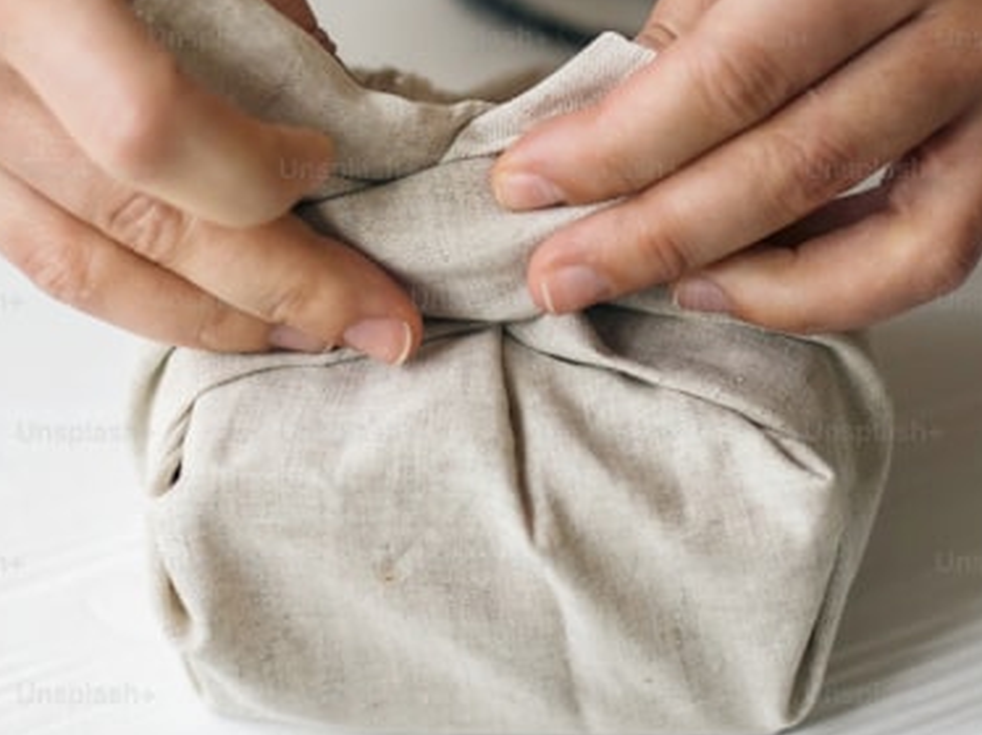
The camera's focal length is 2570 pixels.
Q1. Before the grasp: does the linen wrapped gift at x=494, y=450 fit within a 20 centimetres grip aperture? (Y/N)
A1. Y

